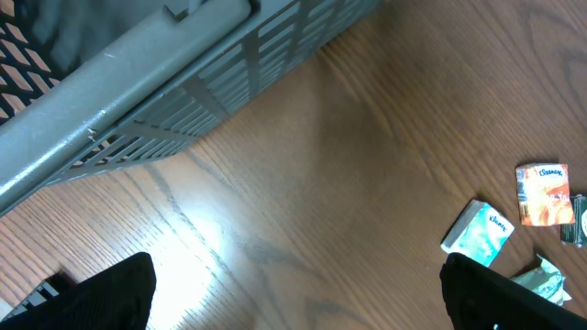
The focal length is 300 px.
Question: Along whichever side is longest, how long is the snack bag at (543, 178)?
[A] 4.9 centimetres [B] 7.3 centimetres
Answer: [B] 7.3 centimetres

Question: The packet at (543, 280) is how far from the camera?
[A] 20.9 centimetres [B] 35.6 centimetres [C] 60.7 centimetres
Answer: [B] 35.6 centimetres

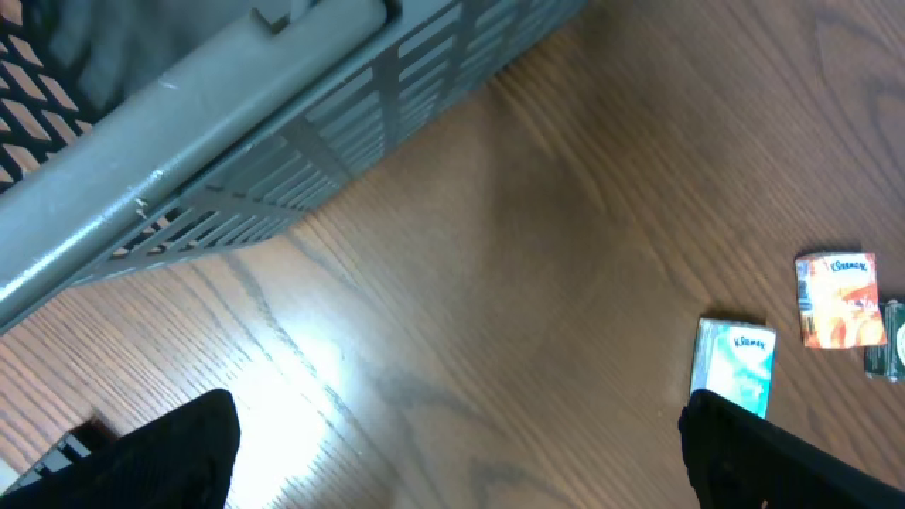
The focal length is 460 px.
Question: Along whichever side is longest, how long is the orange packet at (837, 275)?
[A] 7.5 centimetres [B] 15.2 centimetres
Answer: [A] 7.5 centimetres

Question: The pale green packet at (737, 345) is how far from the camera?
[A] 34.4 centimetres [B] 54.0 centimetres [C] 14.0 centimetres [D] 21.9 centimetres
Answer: [A] 34.4 centimetres

